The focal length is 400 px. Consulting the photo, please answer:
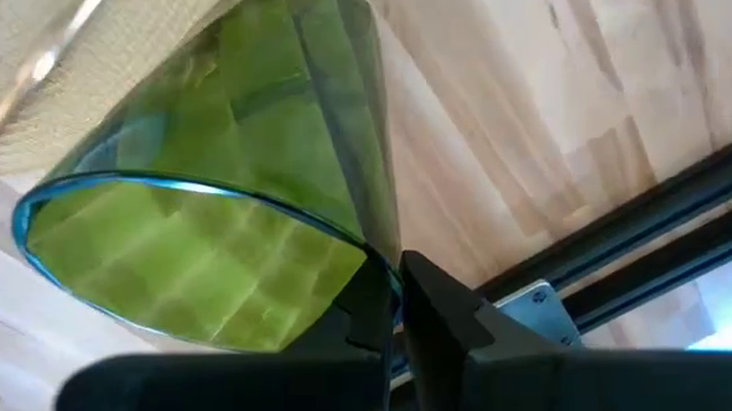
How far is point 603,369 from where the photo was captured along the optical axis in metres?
0.034

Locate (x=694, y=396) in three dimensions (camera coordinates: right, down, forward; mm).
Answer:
(29, 17, 36)

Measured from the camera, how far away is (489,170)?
23.6 centimetres

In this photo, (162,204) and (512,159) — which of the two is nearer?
(162,204)

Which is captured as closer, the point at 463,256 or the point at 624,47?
the point at 624,47

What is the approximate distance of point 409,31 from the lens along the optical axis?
7.65 inches

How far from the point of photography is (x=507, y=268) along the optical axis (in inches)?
10.77

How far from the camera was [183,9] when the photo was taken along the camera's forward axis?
0.589 ft

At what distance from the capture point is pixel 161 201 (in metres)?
0.116

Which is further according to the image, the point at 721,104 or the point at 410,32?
the point at 721,104

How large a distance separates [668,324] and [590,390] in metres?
0.346

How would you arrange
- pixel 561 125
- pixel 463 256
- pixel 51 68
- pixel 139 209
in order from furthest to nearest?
1. pixel 463 256
2. pixel 561 125
3. pixel 51 68
4. pixel 139 209

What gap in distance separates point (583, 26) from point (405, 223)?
14.1 cm

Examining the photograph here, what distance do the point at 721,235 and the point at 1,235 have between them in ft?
1.450

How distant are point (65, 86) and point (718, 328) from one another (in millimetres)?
462

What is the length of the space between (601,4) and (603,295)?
185 mm

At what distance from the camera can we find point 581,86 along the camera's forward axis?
0.216 metres

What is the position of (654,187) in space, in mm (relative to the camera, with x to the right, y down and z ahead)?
(181, -11, 252)

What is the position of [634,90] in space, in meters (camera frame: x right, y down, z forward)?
(0.148, -0.063, 0.220)

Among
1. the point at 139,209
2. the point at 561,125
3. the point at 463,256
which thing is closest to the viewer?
the point at 139,209

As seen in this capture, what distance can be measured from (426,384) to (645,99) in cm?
22.5

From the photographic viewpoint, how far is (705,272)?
0.270 meters

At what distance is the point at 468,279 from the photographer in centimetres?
27.6
